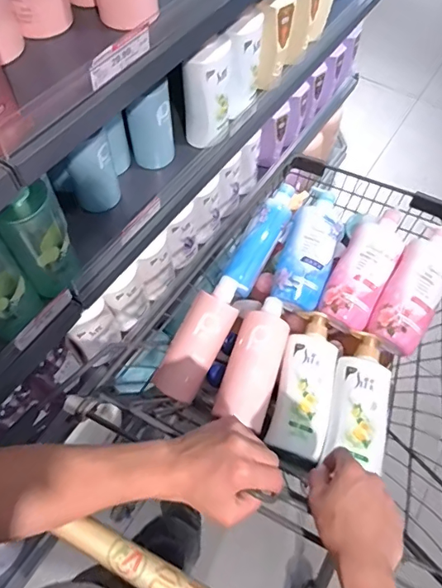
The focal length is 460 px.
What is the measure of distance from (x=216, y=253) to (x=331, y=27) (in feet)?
2.12

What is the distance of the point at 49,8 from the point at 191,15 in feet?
0.60

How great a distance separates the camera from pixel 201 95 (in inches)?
30.30

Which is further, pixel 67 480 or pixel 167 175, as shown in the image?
pixel 167 175

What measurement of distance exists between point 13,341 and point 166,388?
0.26 meters

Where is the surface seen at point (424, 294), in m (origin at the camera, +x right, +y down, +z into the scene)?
(0.335, -0.005, 0.792)

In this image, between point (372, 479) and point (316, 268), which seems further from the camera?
point (316, 268)

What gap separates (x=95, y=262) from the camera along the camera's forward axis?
74.7 cm

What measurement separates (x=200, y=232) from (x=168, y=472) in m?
0.72

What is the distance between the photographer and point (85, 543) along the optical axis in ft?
1.45

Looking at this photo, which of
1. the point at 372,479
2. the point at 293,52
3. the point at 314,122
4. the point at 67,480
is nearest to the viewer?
the point at 67,480

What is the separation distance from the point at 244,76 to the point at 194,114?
0.13m

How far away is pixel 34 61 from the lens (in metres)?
0.54

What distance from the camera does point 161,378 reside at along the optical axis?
804 mm

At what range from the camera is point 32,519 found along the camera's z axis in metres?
0.41

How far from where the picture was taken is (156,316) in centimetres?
110.3

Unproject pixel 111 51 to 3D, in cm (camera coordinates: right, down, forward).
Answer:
(-12.4, -27.5, 48.1)

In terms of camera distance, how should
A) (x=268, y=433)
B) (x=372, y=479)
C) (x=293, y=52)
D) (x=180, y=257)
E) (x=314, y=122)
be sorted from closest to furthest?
(x=372, y=479), (x=268, y=433), (x=293, y=52), (x=180, y=257), (x=314, y=122)

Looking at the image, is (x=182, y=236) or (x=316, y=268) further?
(x=182, y=236)

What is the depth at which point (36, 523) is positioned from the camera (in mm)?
413

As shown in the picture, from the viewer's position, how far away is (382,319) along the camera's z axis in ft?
2.58

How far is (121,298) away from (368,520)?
61.6 centimetres

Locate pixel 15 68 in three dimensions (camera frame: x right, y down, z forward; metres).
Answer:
(-0.258, -0.282, 0.530)
